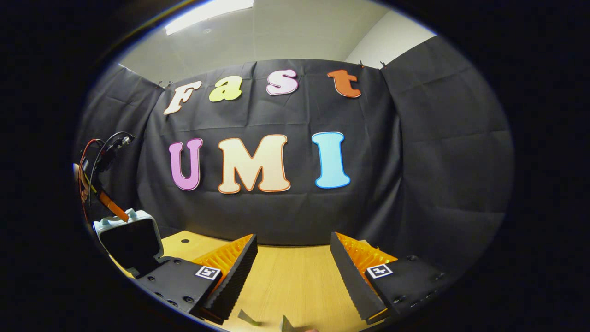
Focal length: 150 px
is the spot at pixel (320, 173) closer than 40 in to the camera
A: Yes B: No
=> A
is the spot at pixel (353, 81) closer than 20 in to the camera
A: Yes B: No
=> B
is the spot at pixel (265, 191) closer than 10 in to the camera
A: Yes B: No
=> B
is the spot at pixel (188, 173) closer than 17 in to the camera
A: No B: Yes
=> A
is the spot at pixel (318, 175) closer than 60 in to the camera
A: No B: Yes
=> B
